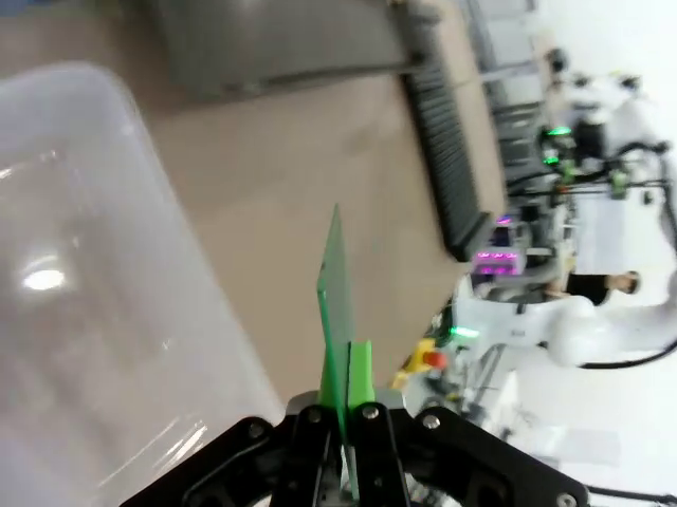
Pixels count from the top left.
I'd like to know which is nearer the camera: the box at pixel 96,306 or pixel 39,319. pixel 39,319
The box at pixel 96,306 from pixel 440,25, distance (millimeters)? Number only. 809
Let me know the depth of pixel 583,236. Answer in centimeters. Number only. 230.3
